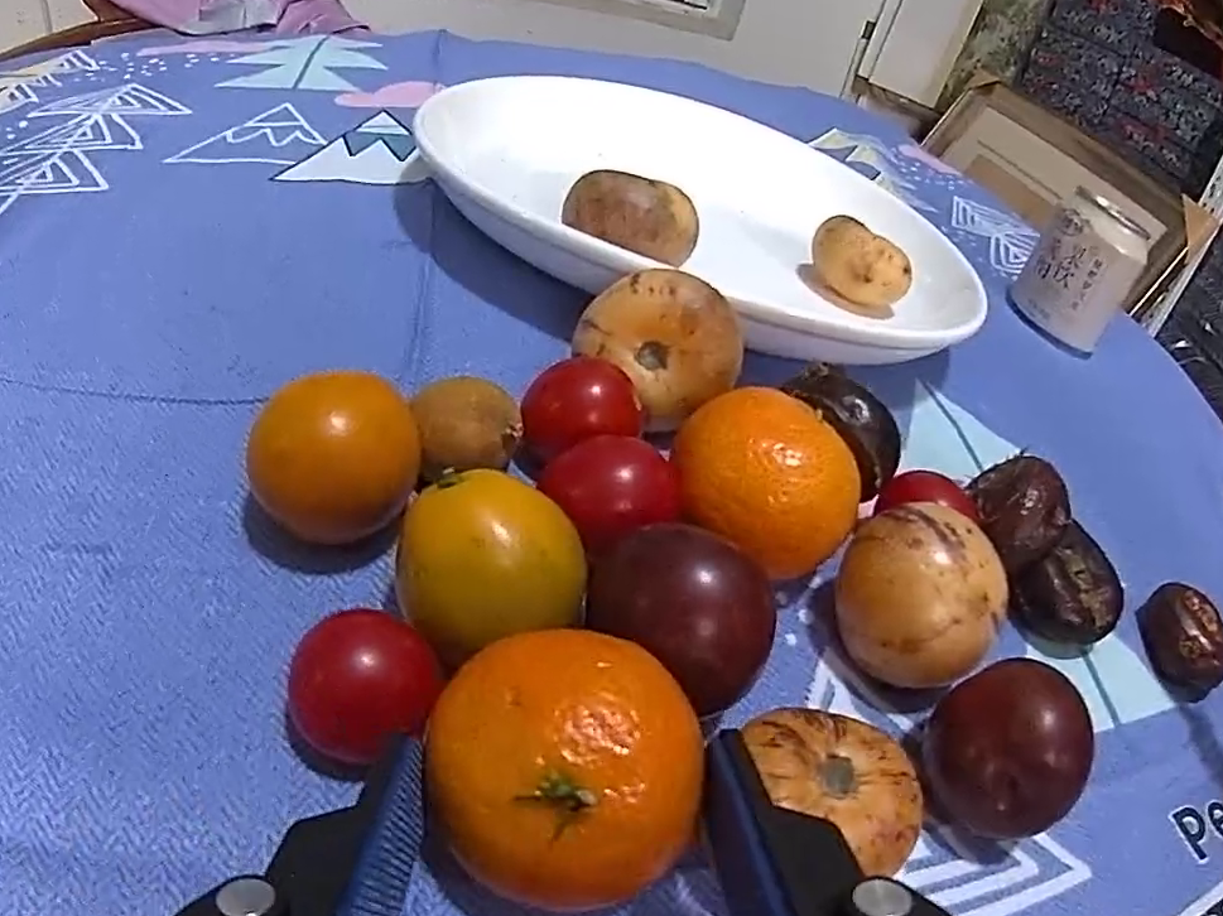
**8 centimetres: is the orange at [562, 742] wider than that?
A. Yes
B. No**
B

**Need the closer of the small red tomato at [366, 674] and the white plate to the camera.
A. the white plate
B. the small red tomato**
B

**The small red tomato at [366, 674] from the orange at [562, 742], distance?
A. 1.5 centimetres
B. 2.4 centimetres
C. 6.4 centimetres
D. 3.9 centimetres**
D

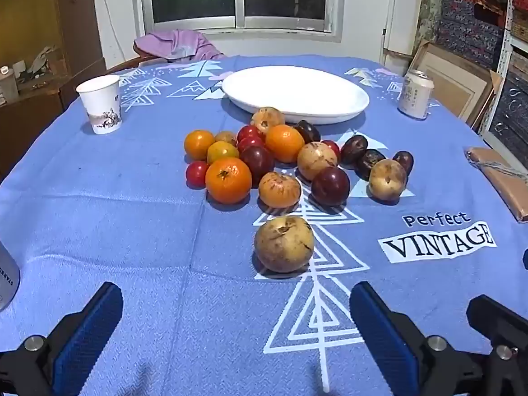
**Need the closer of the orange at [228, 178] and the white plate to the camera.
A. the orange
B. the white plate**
A

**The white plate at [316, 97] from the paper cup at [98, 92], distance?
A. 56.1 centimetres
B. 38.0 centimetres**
B

